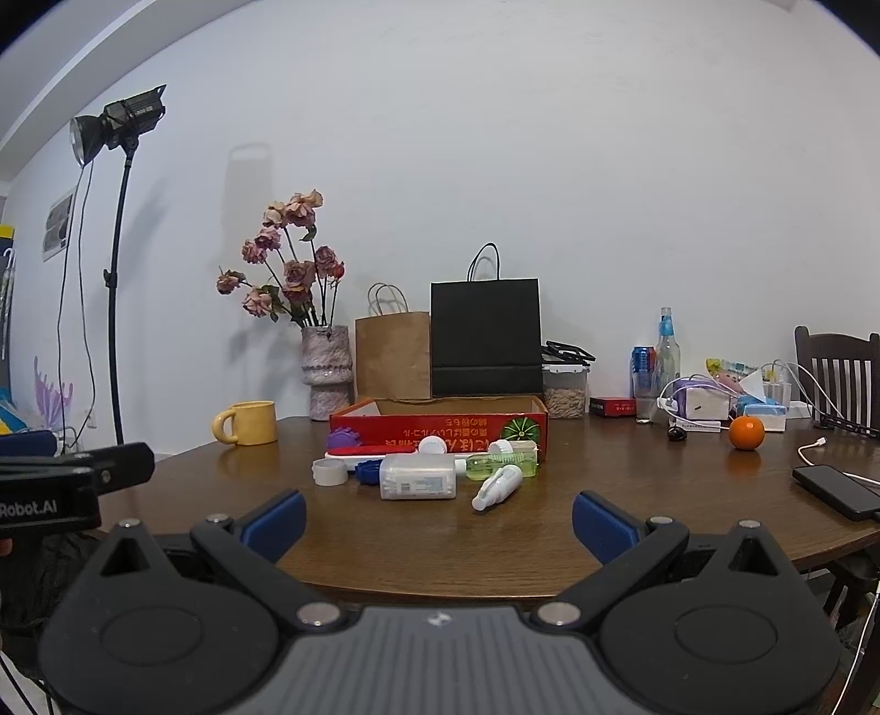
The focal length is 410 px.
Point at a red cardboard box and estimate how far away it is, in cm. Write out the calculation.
Position in the image: (468, 423)
Edge pixels: (330, 421), (546, 425)
Size in the image = sqrt((546 - 330)^2 + (425 - 421)^2) = 216 px
Real size ≈ 32.5 cm
Distance = focal length * real size / size in the image = 410 * 32.5 / 216 = 61.7 cm
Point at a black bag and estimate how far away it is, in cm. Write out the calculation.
Position in the image: (484, 324)
Edge pixels: (431, 320), (540, 318)
Size in the image = sqrt((540 - 431)^2 + (320 - 318)^2) = 109 px
Real size ≈ 25.2 cm
Distance = focal length * real size / size in the image = 410 * 25.2 / 109 = 94.8 cm
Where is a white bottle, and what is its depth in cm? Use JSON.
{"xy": [505, 480], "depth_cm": 43.2}
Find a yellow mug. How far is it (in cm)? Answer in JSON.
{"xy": [252, 418], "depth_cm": 73.6}
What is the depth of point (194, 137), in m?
1.113
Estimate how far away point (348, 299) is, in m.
1.081
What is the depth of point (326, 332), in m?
0.979
